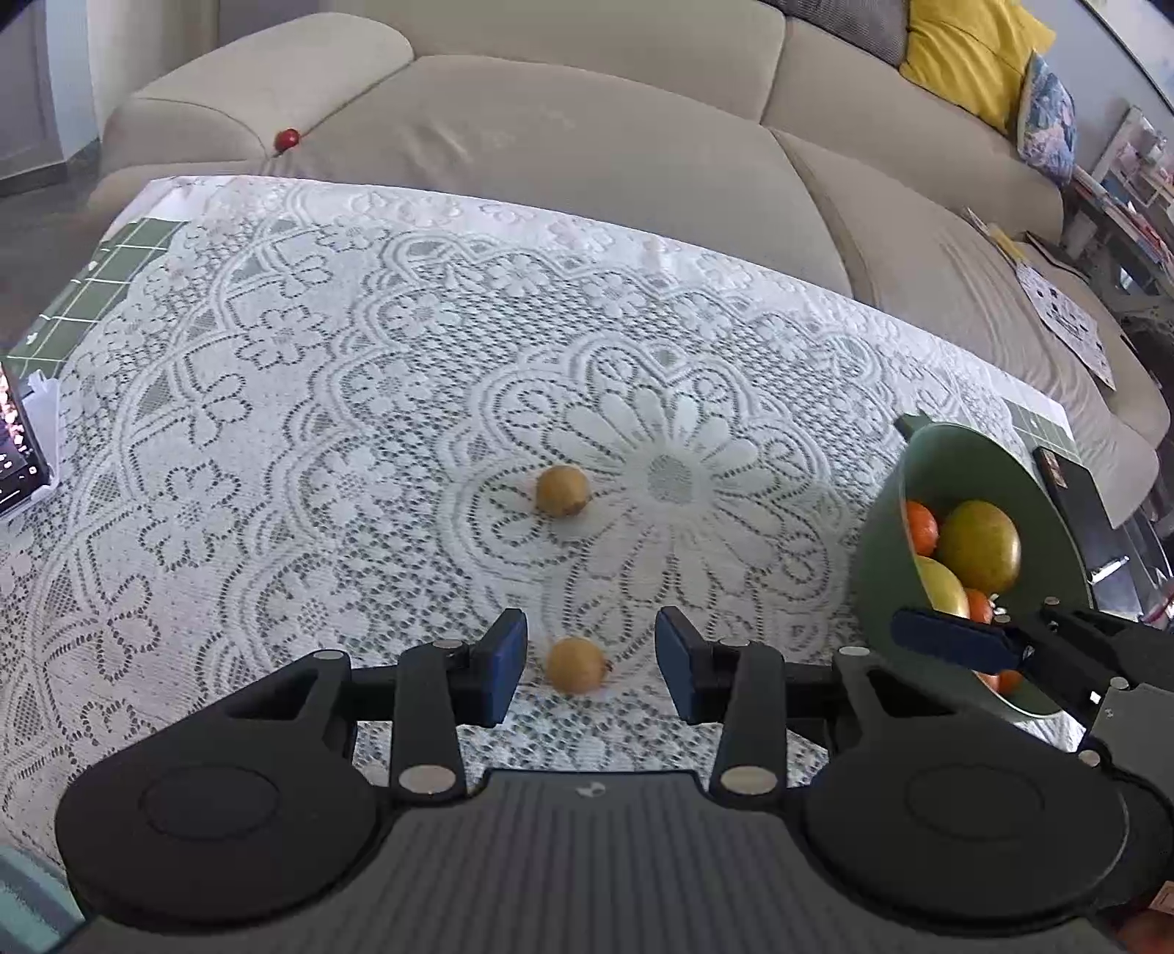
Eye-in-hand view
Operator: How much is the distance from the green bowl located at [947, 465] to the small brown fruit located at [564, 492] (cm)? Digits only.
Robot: 26
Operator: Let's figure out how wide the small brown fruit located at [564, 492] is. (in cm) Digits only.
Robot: 3
